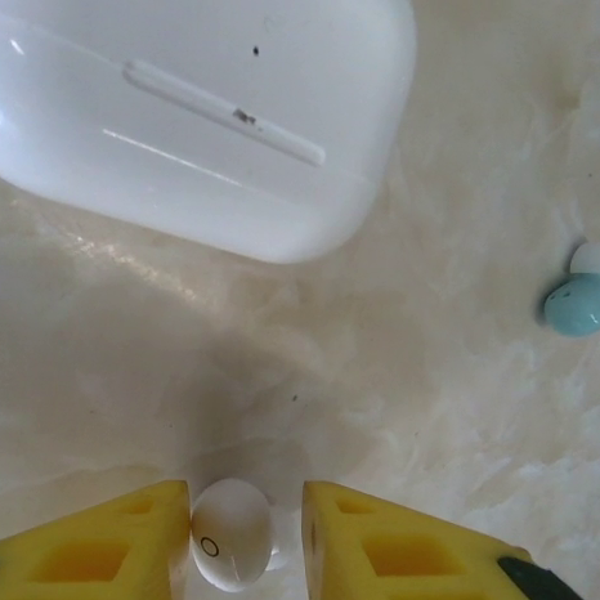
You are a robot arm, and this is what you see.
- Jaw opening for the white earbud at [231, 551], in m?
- About 0.017 m
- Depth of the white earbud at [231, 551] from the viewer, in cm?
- About 9.1 cm
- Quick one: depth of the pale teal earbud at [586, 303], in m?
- About 0.131 m
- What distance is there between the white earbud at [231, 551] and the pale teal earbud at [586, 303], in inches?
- About 4.3 in
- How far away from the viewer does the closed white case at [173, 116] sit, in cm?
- About 5.4 cm
